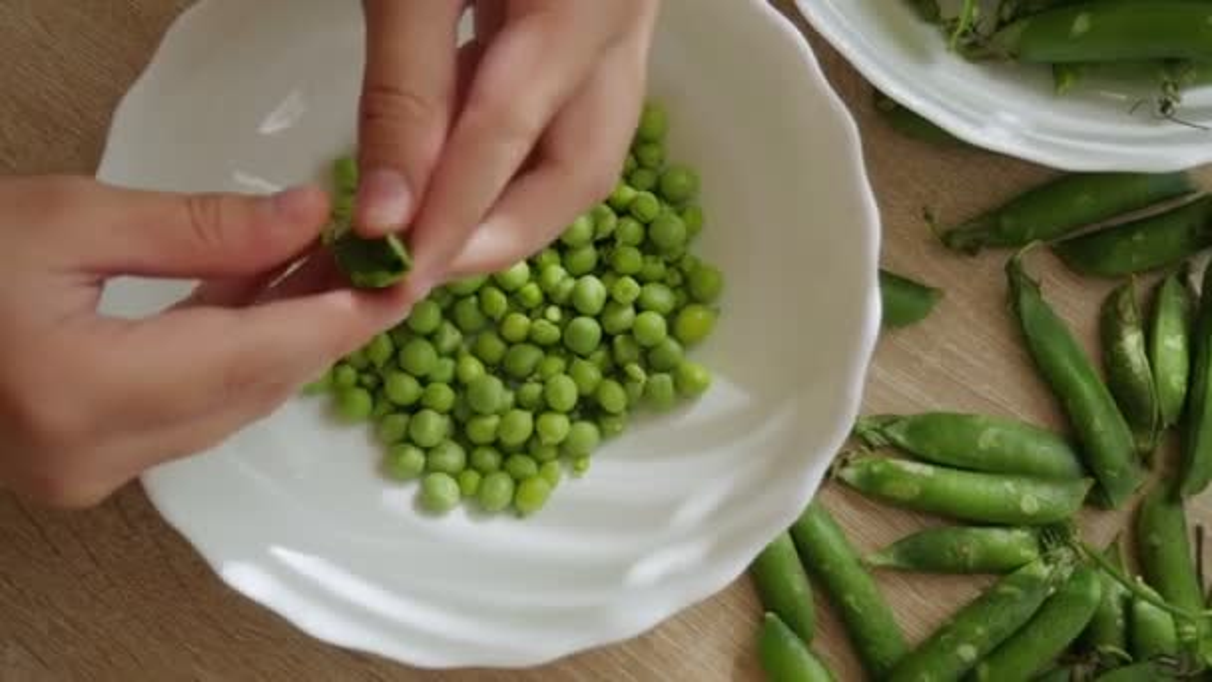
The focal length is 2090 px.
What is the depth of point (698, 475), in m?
0.60
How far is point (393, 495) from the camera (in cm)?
59.9
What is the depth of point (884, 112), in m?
0.65
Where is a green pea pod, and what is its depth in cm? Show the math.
Location: (1065, 208)
Opposite edges: (943, 240), (1189, 176)
Size in the image = sqrt((1189 - 943)^2 + (240 - 176)^2) = 254 px
Actual size: about 7.8 cm
Distance = focal length * actual size / size in the image = 2090 * 7.8 / 254 = 64.2 cm
